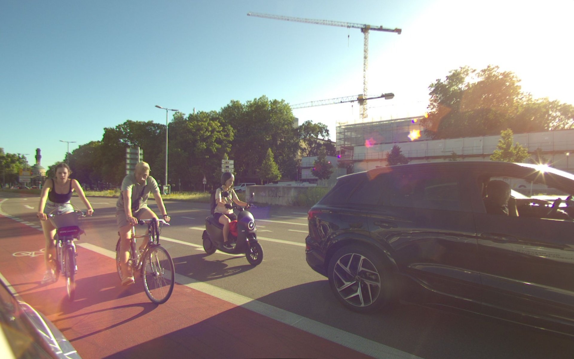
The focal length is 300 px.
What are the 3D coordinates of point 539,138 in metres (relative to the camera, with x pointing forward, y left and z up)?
(38.25, -32.92, 4.94)

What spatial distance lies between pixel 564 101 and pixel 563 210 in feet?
233

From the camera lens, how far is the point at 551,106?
182 feet

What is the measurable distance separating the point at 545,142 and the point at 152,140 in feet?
252

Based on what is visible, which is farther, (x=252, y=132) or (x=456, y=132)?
(x=252, y=132)

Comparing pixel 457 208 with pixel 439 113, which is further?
pixel 439 113

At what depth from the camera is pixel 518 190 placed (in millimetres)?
3422

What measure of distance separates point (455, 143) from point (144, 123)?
225 feet

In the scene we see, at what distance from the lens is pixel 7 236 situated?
29.2 feet

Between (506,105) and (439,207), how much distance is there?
181 feet

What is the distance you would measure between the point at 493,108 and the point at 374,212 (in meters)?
62.3

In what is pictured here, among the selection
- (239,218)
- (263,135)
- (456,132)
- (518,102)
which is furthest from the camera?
(263,135)

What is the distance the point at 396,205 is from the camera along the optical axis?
125 inches

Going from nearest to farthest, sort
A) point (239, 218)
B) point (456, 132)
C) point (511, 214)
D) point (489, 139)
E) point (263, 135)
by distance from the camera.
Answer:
point (511, 214) < point (239, 218) < point (489, 139) < point (456, 132) < point (263, 135)

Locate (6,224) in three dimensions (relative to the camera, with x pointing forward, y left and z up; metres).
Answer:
(11.47, 10.61, -1.72)

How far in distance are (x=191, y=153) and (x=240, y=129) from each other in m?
18.3

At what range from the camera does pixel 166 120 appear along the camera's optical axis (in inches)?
1140

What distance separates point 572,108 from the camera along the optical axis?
53.9m

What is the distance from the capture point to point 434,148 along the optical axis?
4590 centimetres

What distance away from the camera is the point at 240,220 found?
5.88 metres

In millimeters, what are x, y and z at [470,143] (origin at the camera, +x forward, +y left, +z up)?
(42953, -27111, 4932)

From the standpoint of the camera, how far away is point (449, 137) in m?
51.4
